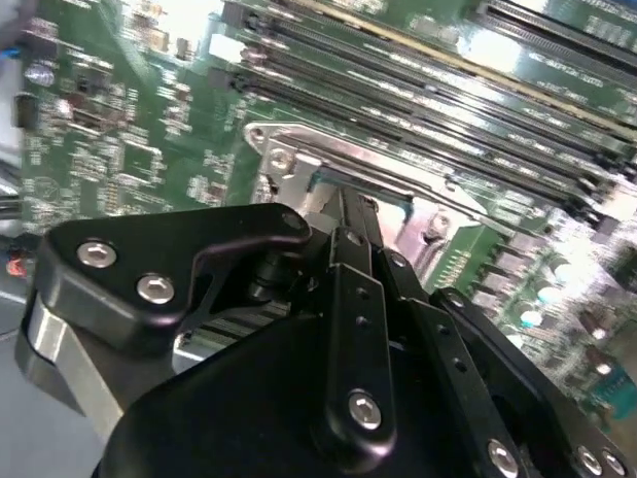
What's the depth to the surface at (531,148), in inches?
6.0 in.

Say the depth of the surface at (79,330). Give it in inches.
2.7 in.

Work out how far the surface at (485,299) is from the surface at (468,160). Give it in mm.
65 mm.

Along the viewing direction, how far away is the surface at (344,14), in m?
0.140 m.

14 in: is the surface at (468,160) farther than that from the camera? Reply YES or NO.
NO.

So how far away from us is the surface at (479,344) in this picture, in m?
0.106 m.

